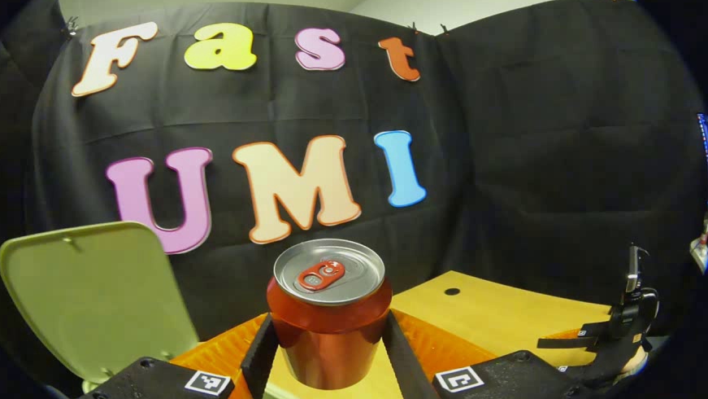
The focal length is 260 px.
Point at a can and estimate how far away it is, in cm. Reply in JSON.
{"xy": [327, 287], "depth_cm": 9.8}
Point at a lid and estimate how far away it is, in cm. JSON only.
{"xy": [319, 255], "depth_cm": 11.5}
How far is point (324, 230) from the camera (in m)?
0.705
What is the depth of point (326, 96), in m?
0.756
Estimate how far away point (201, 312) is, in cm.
56.0
